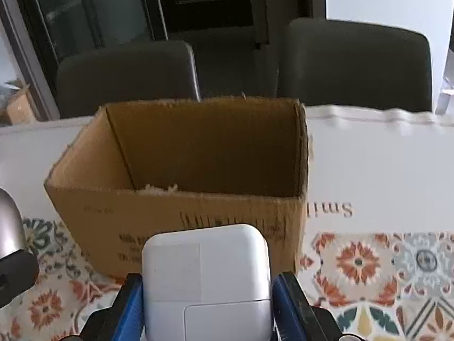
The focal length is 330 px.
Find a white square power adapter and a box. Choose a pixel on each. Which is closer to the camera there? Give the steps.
White square power adapter: at (208, 297), depth ≈ 10.2 cm
Box: at (145, 169), depth ≈ 43.2 cm
Comparison: 10.2 < 43.2
Closer: white square power adapter
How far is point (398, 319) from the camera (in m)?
0.288
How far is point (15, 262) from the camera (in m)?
0.124
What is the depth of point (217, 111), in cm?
34.7
